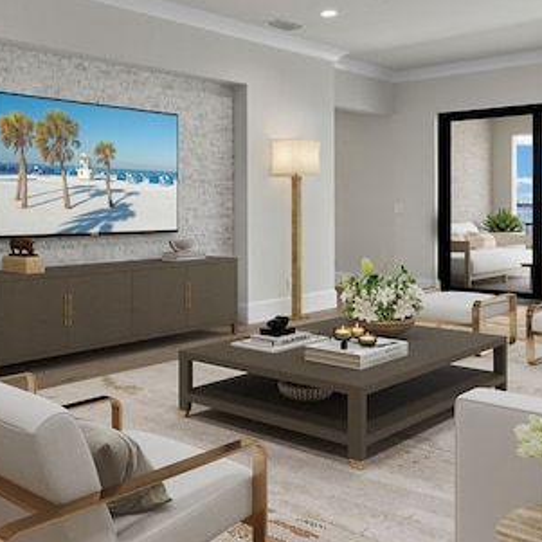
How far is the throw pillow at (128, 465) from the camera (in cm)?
167.3
